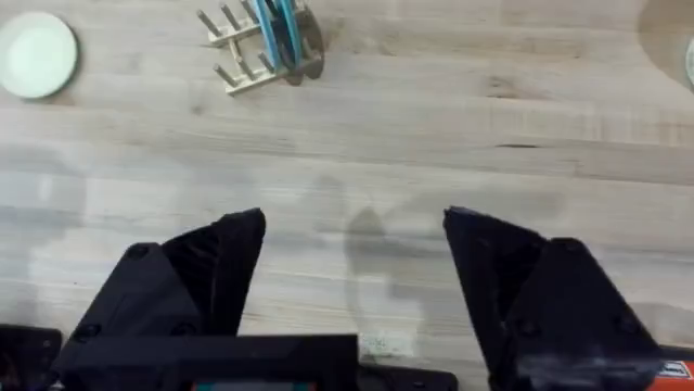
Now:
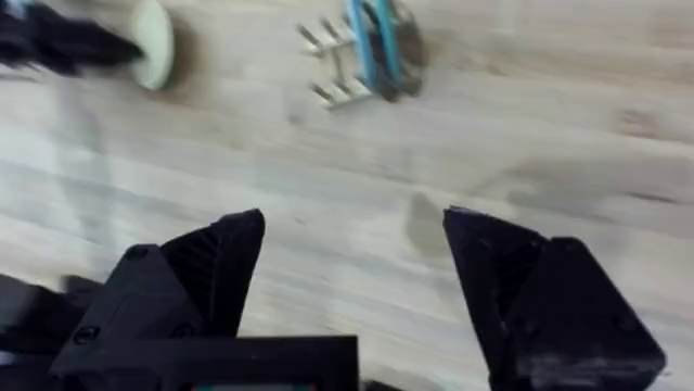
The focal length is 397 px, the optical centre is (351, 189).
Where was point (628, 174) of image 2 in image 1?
[502, 130]
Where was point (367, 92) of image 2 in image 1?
[271, 75]
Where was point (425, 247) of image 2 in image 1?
[341, 217]
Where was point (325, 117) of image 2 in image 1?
[229, 104]
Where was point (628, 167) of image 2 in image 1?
[501, 124]
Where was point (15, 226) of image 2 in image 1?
out of view
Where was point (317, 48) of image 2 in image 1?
[216, 37]
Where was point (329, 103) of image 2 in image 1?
[233, 88]
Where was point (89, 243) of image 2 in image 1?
out of view
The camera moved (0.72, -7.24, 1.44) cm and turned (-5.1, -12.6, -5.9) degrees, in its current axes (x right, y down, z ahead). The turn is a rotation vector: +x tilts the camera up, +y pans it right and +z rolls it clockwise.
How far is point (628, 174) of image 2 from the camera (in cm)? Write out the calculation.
In image 1: (502, 130)
Lens distortion: small
With the camera's turn undone = (502, 130) rotated by (5.1, 12.6, 5.9) degrees = (625, 107)
Shift in y = 107 - 174 = -67 px
Pixels from centre = 107 - 189 = -82 px
Depth = (focal length * move down - pixels from centre * move ahead) / shift = (397 * (-7.24) - (-82) * 1.44) / (-67) = (-2874.28 - (-118.08)) / (-67) = -2756.2 / (-67) = 41.1 cm
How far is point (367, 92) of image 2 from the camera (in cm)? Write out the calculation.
In image 1: (271, 75)
Lens distortion: small
With the camera's turn undone = (271, 75) rotated by (5.1, 12.6, 5.9) degrees = (372, 35)
Shift in y = 35 - 92 = -57 px
Pixels from centre = 35 - 189 = -154 px
Depth = (focal length * move down - pixels from centre * move ahead) / shift = (397 * (-7.24) - (-154) * 1.44) / (-57) = (-2874.28 - (-221.76)) / (-57) = -2652.52 / (-57) = 46.5 cm
